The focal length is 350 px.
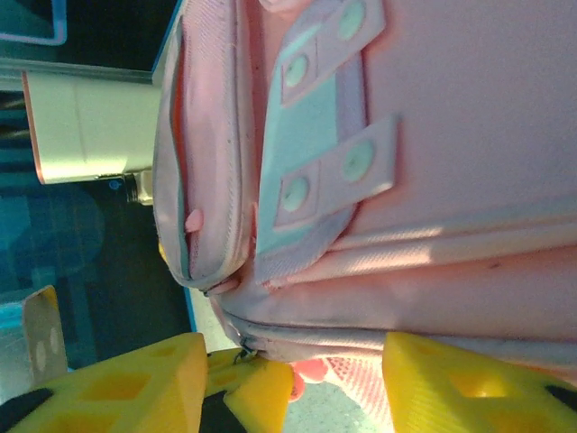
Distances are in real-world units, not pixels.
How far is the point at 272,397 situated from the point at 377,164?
0.344 ft

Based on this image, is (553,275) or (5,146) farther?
(5,146)

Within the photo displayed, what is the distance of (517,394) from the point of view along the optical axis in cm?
6.2

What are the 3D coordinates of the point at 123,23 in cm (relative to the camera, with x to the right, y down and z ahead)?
(-27.6, -32.6, 58.1)

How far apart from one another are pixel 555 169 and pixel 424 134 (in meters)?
0.03

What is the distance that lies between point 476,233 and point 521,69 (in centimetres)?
3.8

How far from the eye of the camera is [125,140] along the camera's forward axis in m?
0.47

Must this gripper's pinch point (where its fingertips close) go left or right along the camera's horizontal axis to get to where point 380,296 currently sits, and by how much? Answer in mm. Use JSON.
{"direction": "right", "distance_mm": 25}

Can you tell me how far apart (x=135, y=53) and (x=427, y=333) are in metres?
0.74

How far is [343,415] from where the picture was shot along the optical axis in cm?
31.1

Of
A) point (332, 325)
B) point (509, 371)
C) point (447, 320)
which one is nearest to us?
point (509, 371)

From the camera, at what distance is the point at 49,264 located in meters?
0.62

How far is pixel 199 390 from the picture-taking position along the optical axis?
3.52 inches

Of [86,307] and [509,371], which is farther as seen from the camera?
[86,307]

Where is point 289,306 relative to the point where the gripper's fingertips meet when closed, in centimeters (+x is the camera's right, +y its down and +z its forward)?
(-0.1, -0.3, 3.9)

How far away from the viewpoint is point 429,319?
92 millimetres

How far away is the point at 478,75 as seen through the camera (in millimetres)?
86

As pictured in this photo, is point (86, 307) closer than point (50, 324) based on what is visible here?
No

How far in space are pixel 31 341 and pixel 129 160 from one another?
39.6 cm

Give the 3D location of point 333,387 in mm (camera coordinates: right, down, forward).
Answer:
(39, 150, 316)

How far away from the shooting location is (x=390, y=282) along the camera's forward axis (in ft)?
0.33

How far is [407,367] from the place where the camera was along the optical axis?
7.7 cm

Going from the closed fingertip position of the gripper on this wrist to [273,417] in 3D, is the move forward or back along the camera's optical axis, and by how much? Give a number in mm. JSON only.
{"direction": "forward", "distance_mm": 48}

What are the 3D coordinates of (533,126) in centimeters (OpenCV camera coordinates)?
(5.4, -2.1, 7.7)

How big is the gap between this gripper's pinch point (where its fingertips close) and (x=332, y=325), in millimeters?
27

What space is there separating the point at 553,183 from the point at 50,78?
52.0 cm

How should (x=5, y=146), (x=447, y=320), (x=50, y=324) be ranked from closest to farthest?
1. (x=447, y=320)
2. (x=50, y=324)
3. (x=5, y=146)
